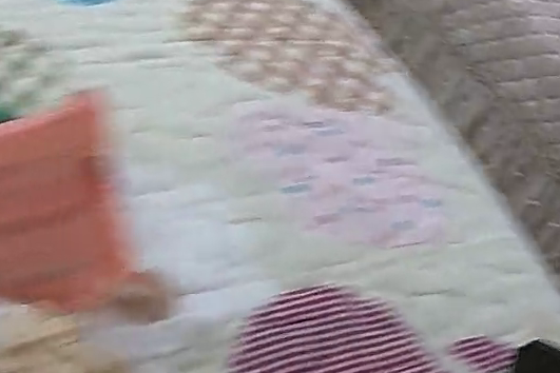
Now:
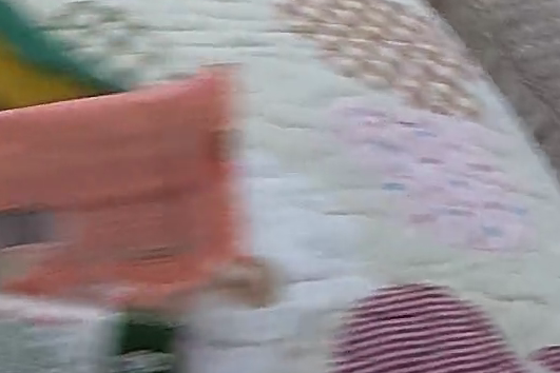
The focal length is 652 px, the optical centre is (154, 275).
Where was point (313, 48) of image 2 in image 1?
[215, 55]
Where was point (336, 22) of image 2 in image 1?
[241, 27]
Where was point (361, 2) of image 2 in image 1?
[268, 4]
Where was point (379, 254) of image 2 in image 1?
[279, 259]
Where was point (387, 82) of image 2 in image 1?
[292, 83]
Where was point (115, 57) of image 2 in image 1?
[13, 81]
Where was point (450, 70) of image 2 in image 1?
[361, 65]
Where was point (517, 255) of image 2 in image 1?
[429, 248]
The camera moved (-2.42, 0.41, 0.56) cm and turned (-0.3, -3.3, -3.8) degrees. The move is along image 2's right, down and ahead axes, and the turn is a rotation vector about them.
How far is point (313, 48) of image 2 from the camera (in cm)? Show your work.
Match in image 1: (215, 55)
Lens distortion: too large to triangulate
Depth ~ 31.4 cm
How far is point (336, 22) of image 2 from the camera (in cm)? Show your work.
Match in image 1: (241, 27)
Lens distortion: too large to triangulate
Depth ~ 33.4 cm
